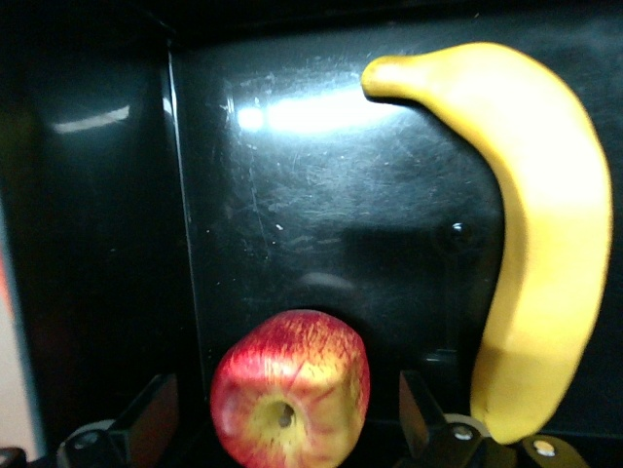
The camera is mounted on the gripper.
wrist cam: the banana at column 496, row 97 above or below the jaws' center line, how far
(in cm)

up: 11.9

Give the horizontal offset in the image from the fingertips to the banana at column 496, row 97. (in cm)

right: 8.3

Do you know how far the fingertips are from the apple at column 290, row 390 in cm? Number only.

1.6

